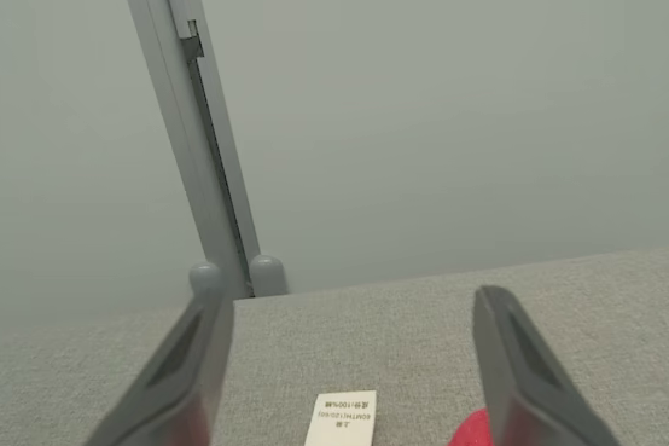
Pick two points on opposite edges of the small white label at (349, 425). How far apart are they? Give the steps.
Real span ≈ 2.5 cm
Edges: (310, 420), (373, 429)
Span in pixels = √((373 - 310)² + (429 - 420)²) = 64 px
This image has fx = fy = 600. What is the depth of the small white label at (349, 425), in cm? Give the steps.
Distance = focal length × real span / span in pixels = 600 × 2.5 / 64 = 23.4 cm
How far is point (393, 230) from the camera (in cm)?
65.2
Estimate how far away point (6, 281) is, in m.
0.690
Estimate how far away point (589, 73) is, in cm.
57.1
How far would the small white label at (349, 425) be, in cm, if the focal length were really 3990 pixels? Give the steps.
Distance = focal length × real span / span in pixels = 3990 × 2.5 / 64 = 155.9 cm
